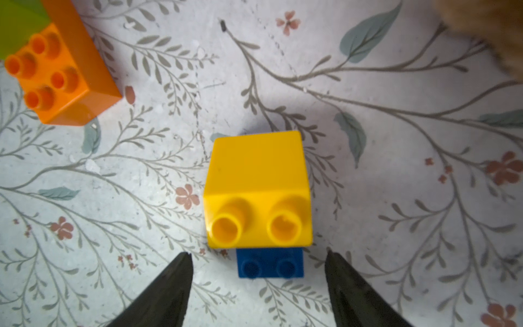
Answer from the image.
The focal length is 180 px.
Suppose a coordinate system puts the small yellow plastic lego brick at (x=257, y=193) at a higher x than the orange brick at (x=58, y=68). Toward which image side, right or left, does x increase?
Answer:
Right.
In the camera's view, which way, right or left, should the orange brick at (x=58, y=68) be pushed to move it toward the gripper?
Answer:
Right.
